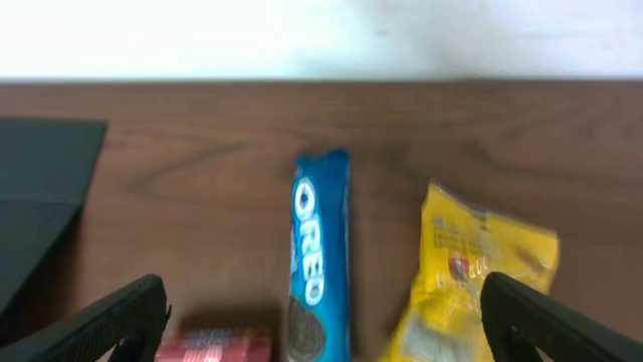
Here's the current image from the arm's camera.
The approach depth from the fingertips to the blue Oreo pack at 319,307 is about 8.5 centimeters.
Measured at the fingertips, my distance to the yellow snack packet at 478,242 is 18.8 centimeters.
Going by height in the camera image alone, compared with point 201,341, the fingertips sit higher.
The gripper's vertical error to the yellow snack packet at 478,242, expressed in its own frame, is 7.1 centimeters down.
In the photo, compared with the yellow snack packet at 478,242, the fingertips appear lower.
